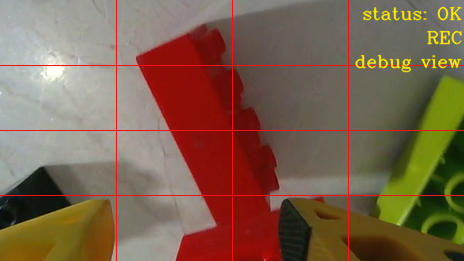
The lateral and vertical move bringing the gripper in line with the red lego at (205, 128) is 0.003 m right and 0.010 m up.
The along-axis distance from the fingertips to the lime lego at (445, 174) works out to 0.023 m.
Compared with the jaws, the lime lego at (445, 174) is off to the right.
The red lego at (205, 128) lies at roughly 0.113 m from the camera.
